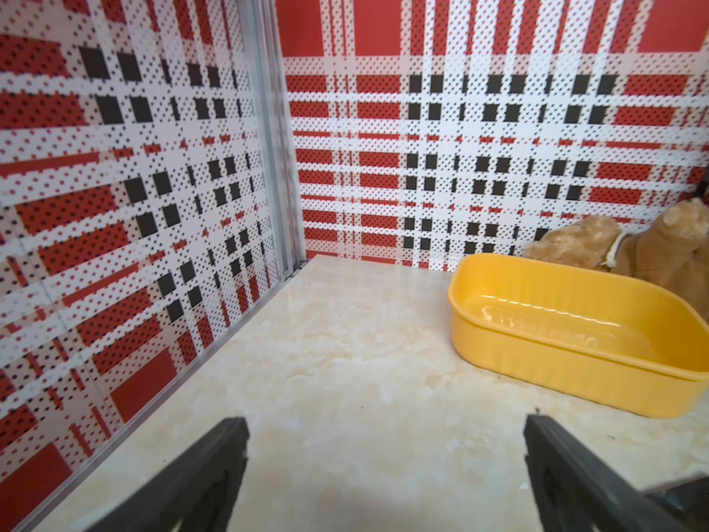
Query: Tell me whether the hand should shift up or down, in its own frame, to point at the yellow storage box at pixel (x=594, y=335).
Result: Down.
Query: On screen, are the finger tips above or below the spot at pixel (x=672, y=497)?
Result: Above.
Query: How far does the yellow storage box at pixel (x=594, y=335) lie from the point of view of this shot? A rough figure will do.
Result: Approx. 15 in.
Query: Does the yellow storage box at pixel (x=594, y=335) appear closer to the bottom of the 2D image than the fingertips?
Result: No.
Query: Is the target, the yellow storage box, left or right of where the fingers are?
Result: Right.
